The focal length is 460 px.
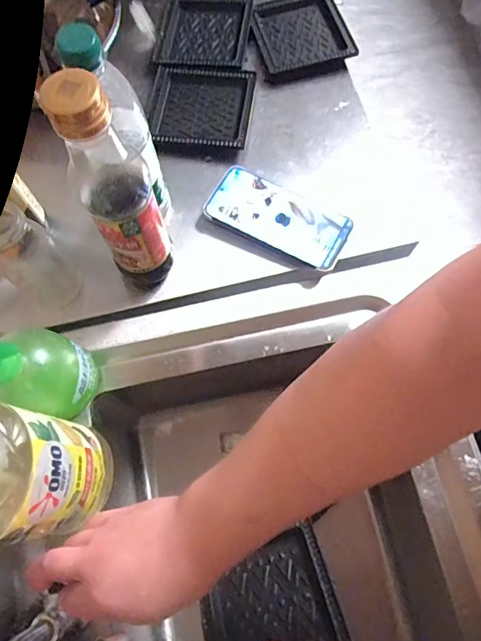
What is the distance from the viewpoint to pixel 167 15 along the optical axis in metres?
0.698

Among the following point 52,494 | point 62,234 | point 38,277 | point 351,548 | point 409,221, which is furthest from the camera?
point 409,221

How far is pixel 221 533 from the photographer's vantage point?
12.05 inches

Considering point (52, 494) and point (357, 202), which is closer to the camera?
point (52, 494)

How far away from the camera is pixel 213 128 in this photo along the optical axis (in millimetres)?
616

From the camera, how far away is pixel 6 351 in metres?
0.357

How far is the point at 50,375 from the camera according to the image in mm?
438

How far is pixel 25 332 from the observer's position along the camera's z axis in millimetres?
432

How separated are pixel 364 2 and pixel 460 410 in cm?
253.0

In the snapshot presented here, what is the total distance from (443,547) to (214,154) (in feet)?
1.700

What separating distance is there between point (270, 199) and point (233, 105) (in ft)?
0.540

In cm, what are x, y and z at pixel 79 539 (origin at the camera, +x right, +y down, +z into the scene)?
(-12.6, 17.2, 36.2)

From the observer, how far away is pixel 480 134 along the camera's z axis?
1743 millimetres

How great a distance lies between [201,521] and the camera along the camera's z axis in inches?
12.38

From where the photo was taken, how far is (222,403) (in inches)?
27.78

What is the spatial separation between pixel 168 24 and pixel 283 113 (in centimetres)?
24.4

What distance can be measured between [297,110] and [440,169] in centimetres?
129.9

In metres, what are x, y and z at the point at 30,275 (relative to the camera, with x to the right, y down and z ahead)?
(-0.242, -0.052, 0.531)

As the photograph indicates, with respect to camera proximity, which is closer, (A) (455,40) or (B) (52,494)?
(B) (52,494)

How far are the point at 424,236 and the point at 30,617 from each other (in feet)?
5.152

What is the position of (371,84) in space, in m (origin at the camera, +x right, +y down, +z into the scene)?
(0.544, -0.983, 1.916)

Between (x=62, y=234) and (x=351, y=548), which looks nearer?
(x=62, y=234)

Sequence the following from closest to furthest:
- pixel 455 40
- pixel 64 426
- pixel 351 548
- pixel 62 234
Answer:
pixel 64 426 → pixel 62 234 → pixel 351 548 → pixel 455 40
